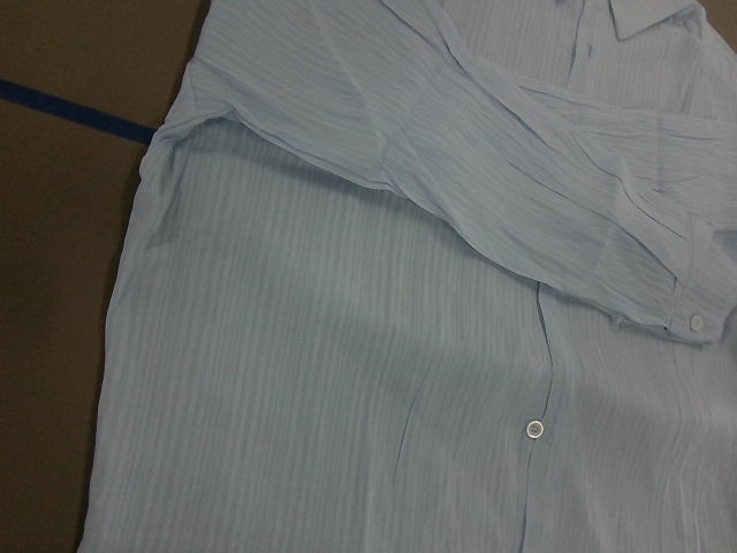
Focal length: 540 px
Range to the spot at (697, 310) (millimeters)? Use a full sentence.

Measured from the camera, the spot at (697, 310) is 425 millimeters away.

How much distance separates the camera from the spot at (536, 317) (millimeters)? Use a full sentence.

The spot at (536, 317) sits 367 millimeters from the camera.

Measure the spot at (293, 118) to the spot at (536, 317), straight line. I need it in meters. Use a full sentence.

The distance from the spot at (293, 118) to the spot at (536, 317) is 0.206 meters.

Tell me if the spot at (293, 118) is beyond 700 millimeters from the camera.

no

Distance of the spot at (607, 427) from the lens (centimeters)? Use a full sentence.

The z-distance from the camera to the spot at (607, 427) is 37.8 centimeters.

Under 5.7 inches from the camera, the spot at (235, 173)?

no

